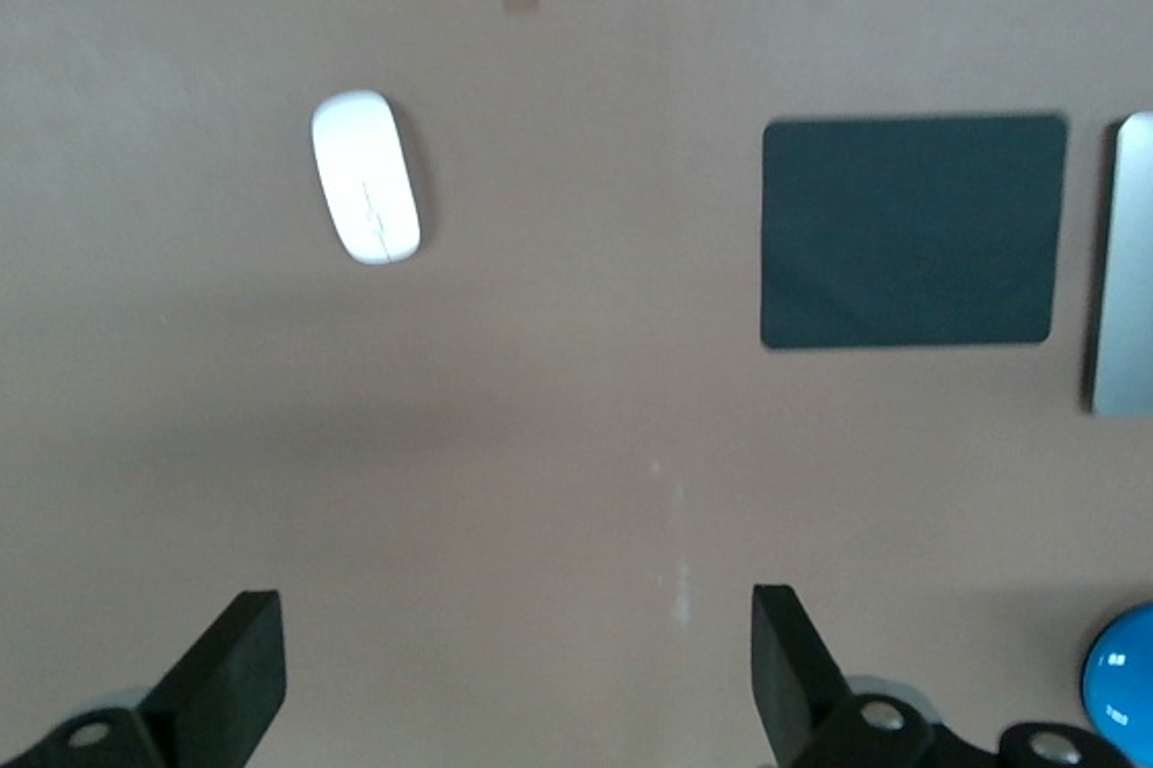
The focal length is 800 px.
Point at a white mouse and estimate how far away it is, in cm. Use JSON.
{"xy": [353, 128], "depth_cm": 53.7}
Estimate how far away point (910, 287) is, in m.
0.557
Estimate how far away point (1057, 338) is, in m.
0.561
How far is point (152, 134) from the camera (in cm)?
55.1
